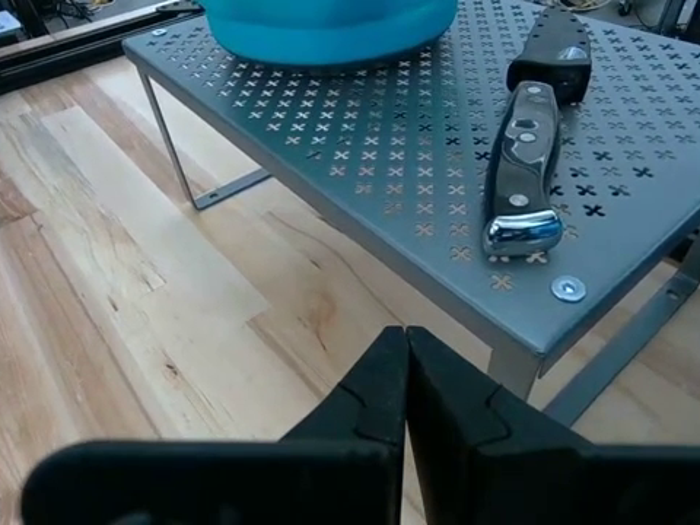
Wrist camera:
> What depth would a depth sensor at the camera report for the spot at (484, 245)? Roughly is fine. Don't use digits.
fifteen centimetres
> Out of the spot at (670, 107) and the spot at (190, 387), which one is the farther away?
the spot at (190, 387)
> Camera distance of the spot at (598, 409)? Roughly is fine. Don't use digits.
twenty-five centimetres
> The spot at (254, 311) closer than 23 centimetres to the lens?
no
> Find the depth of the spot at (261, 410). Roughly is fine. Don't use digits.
twenty-seven centimetres
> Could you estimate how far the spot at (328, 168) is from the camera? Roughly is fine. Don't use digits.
nineteen centimetres
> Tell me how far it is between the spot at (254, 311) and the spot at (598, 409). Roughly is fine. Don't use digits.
twenty-two centimetres
